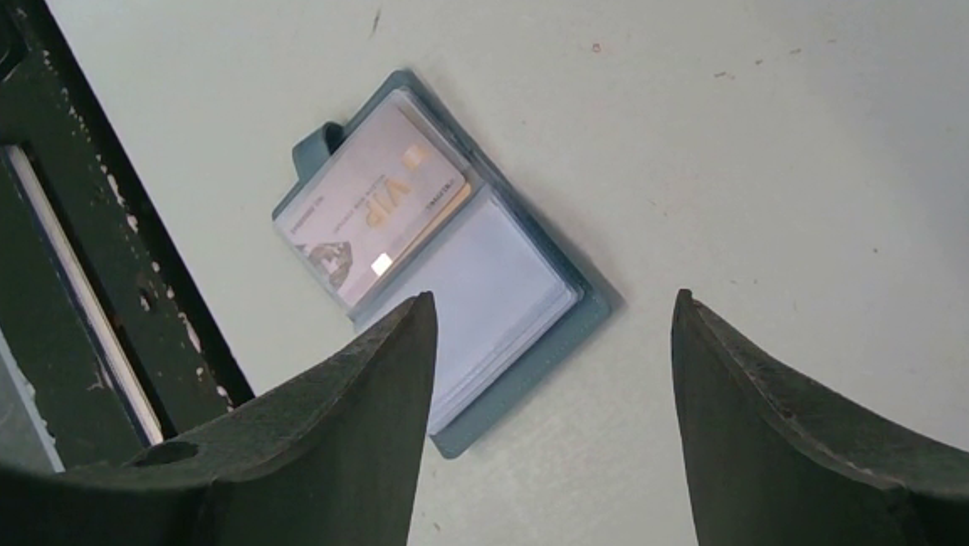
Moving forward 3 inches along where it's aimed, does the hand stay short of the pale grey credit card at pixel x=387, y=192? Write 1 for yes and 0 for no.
1

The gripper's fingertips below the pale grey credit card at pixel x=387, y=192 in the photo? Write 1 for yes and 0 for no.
1.

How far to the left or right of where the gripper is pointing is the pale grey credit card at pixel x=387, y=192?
7.9 centimeters to the left to line up with the pale grey credit card at pixel x=387, y=192.

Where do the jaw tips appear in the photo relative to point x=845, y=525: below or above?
In the photo, the jaw tips are above point x=845, y=525.

